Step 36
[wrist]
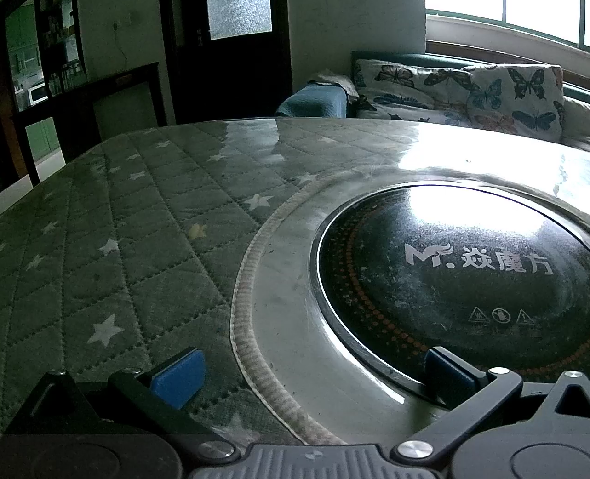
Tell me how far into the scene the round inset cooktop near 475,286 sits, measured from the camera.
19.4 cm
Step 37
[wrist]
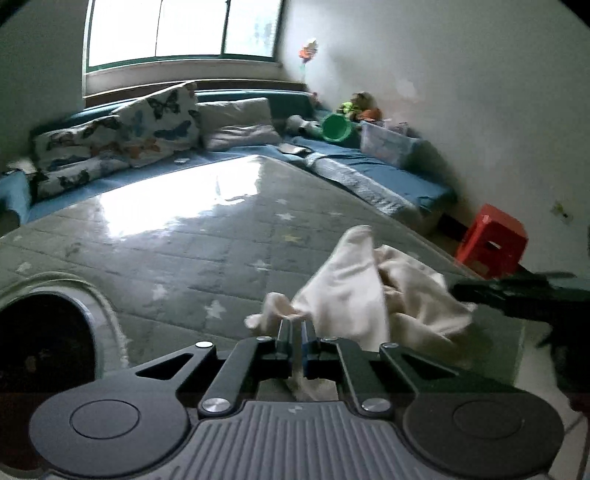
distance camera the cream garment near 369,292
24.3 cm
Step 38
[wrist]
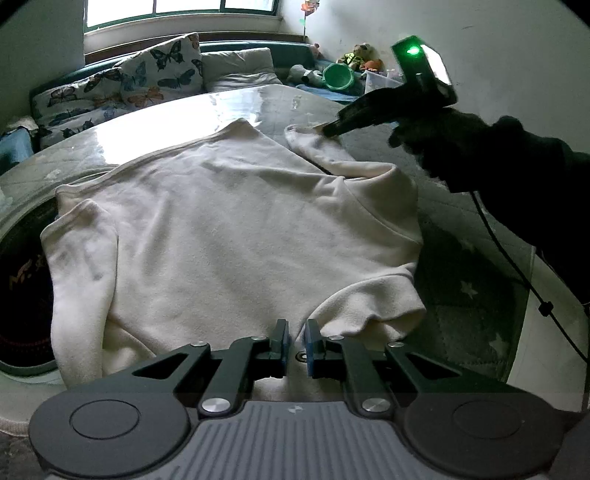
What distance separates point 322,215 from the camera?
26.0 cm
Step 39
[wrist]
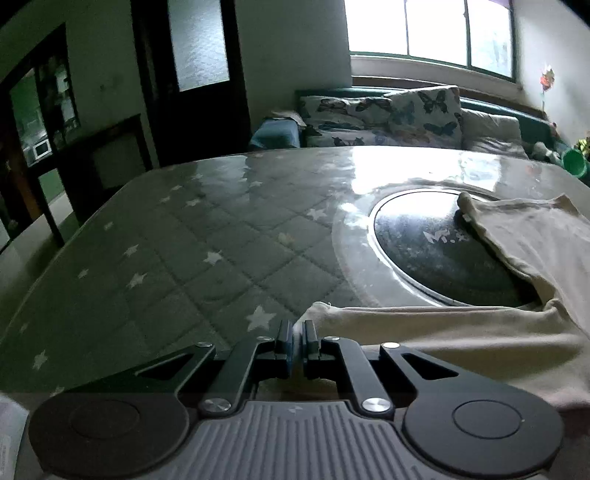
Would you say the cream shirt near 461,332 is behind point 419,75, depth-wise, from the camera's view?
no
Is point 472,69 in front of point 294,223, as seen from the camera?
no
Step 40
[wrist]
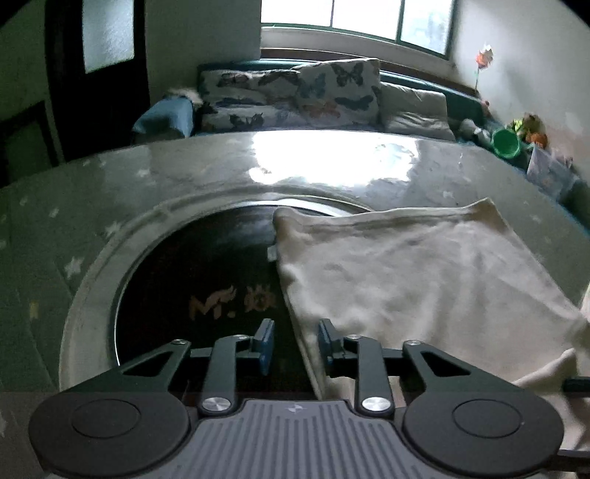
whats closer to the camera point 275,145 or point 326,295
point 326,295
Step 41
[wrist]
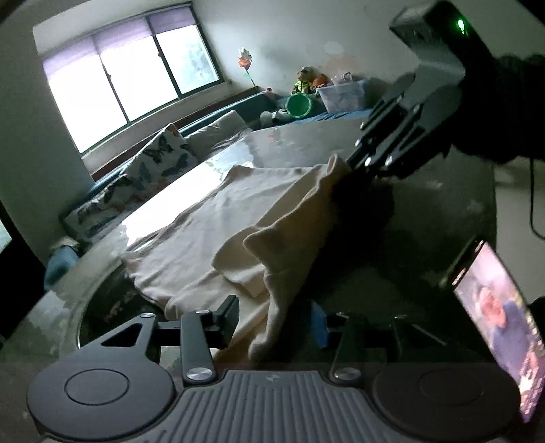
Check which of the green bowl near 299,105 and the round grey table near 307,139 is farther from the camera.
the green bowl
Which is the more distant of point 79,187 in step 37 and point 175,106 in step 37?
point 175,106 in step 37
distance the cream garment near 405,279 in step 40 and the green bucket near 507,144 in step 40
220.2 cm
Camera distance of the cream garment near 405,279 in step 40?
21.1 cm
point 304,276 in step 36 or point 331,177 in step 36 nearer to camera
point 304,276 in step 36
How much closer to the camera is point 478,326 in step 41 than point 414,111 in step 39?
140.7 cm
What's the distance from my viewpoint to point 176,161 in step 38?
29.8 cm
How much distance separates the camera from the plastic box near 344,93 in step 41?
179.1 cm
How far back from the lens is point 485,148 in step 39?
147.1 cm
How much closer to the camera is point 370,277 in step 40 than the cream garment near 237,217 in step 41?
13.7 cm
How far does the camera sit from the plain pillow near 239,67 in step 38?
159.7 cm
